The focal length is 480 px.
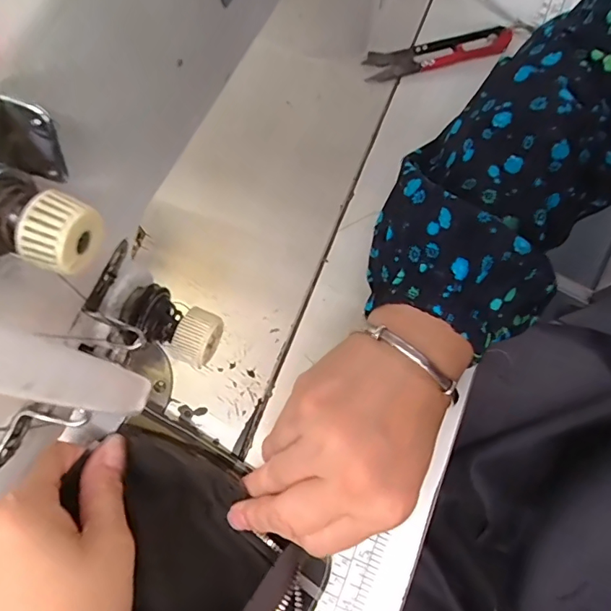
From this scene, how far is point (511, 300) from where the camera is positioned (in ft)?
0.811

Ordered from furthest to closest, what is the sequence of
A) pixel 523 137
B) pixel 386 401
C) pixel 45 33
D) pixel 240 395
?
pixel 240 395
pixel 523 137
pixel 386 401
pixel 45 33

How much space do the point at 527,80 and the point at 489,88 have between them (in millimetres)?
24

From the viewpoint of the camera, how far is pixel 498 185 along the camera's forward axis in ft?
0.834

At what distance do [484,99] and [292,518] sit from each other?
249mm

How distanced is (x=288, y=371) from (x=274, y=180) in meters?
0.135

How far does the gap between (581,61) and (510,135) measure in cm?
5.3

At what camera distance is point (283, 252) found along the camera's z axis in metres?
0.314

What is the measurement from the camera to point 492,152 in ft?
0.855

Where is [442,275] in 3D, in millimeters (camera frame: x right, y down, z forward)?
(68, -15, 239)

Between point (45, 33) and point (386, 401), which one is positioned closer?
point (45, 33)

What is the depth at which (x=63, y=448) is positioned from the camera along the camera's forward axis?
0.860 feet

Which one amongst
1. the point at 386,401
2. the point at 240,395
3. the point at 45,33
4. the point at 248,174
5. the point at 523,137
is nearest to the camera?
the point at 45,33

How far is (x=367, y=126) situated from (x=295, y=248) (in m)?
0.107

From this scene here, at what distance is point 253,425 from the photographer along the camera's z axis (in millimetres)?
290

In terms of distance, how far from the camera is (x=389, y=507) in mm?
208

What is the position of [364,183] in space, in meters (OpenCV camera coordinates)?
(0.040, -0.083, 0.329)

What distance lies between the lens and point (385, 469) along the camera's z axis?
0.693 ft

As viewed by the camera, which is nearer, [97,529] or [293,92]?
[97,529]

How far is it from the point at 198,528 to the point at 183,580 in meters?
0.025

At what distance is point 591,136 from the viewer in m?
0.253

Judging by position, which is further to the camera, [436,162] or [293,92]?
[293,92]

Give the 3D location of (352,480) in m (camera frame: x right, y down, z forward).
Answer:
(0.020, 0.075, 0.206)
